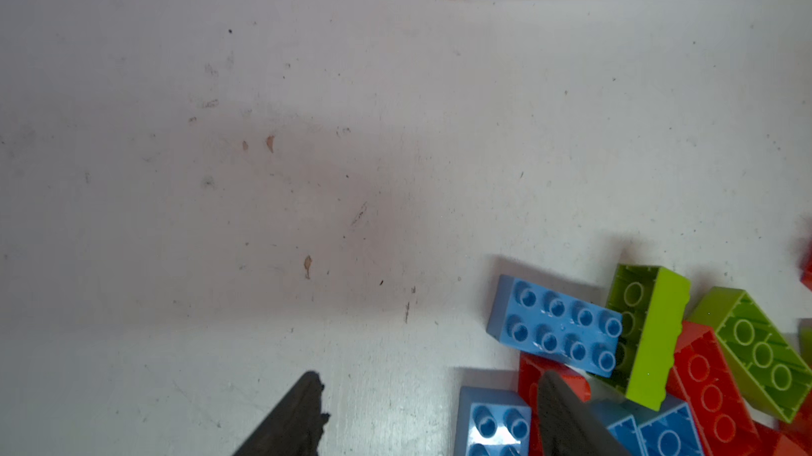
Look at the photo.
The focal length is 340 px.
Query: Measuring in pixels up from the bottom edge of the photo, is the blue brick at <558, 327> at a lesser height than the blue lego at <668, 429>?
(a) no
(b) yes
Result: (a) no
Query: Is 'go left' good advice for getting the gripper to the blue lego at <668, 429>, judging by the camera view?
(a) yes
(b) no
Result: (b) no
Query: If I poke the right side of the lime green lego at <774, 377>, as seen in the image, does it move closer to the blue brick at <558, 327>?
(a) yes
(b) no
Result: (a) yes
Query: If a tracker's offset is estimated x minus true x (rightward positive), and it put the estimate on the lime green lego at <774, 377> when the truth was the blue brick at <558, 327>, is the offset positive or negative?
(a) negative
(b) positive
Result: (b) positive
